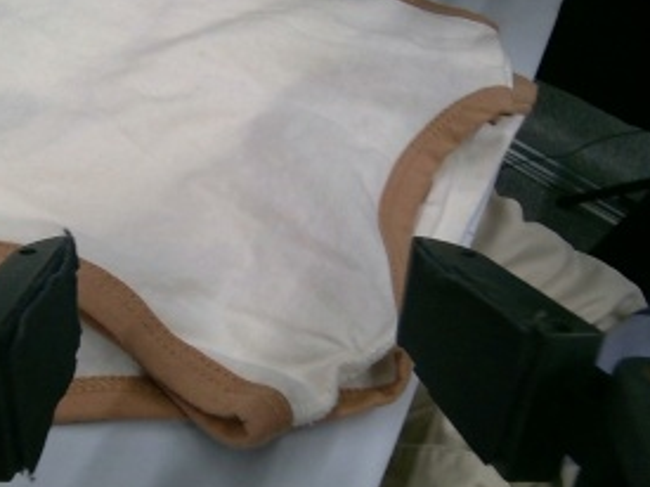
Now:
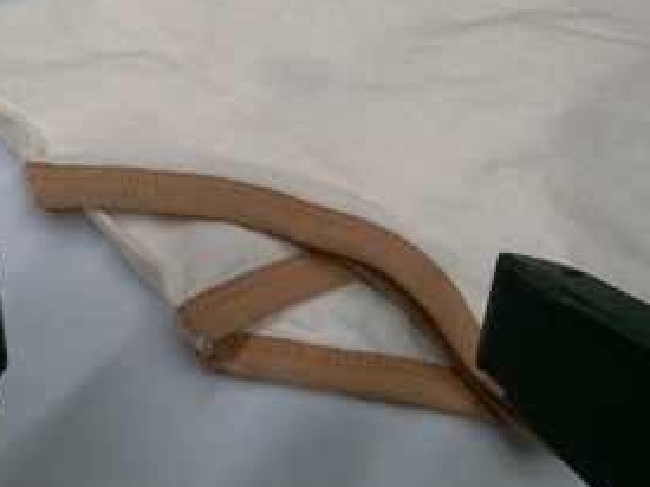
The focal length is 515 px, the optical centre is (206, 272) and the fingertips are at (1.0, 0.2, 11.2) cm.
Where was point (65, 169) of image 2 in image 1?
out of view
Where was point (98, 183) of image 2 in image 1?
out of view
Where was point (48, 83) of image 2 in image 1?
out of view
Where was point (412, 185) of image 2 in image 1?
[109, 207]
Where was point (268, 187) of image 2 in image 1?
out of view
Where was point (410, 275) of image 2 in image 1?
[89, 297]
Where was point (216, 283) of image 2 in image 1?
out of view
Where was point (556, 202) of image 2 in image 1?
[241, 203]
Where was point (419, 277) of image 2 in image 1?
[102, 295]
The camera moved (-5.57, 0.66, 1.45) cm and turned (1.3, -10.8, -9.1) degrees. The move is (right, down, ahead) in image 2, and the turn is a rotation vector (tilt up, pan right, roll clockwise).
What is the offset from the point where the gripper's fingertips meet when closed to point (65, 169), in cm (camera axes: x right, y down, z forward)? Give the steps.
Same point in image 1: out of view, so can't triangulate
Depth by eye ≈ 12.9 cm
Right of the camera = (x − centre x) × depth / focal length = (65 − 206) × 12.9 / 515 = -3.5 cm
Down from the camera = (y − centre y) × depth / focal length = (169 − 272) × 12.9 / 515 = -2.6 cm
Offset = (right, down, depth) − fingertips = (-3.5, -2.6, 12.9) − (1.0, 0.2, 11.2) = (-4.5, -2.8, 1.7) cm
Is that point where the fingertips would close? no
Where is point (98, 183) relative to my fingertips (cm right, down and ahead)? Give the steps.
Same point in image 1: out of view, so can't triangulate
Depth by eye ≈ 13.0 cm
Right of the camera = (x − centre x) × depth / focal length = (98 − 206) × 13.0 / 515 = -2.7 cm
Down from the camera = (y − centre y) × depth / focal length = (183 − 272) × 13.0 / 515 = -2.2 cm
Offset = (right, down, depth) − fingertips = (-2.7, -2.2, 13.0) − (1.0, 0.2, 11.2) = (-3.7, -2.4, 1.8) cm
Is that point where the fingertips would close? no
